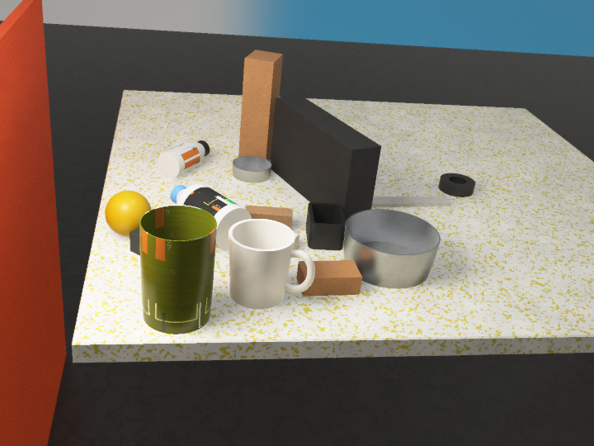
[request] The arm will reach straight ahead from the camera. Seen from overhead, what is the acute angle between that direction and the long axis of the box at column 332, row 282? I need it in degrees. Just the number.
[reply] 76
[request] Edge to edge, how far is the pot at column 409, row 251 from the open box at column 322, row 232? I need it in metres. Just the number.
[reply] 0.006
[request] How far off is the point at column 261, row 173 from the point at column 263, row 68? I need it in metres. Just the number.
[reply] 0.180
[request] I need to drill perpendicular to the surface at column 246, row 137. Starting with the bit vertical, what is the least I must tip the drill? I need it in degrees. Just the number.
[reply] 90
